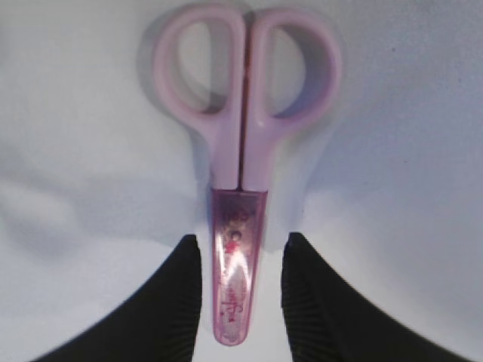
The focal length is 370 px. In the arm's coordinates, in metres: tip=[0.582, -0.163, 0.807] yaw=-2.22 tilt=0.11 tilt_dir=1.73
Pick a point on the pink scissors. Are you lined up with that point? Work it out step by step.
Pink scissors: at (241, 144)
Where the gripper would land: (239, 237)
Error right in the image ~ 0.000 m
Error up in the image ~ 0.031 m
Image right, in the arm's axes = (cos(yaw), sin(yaw)) = (cos(-2.22), sin(-2.22)) = (-0.605, -0.797)
Image up, in the arm's axes = (-sin(yaw), cos(yaw)) = (0.797, -0.605)
Move = error right * image right + error up * image up = 0.000 * (-0.605, -0.797) + 0.031 * (0.797, -0.605) = (0.025, -0.019) m
New position = tip + move = (0.582, -0.163) + (0.025, -0.019) = (0.607, -0.182) m
Length of the move = sqrt(0.025**2 + (-0.019)**2) = 0.031 m
Lined up (within 0.02 m)? 0.031 >= 0.02, so no
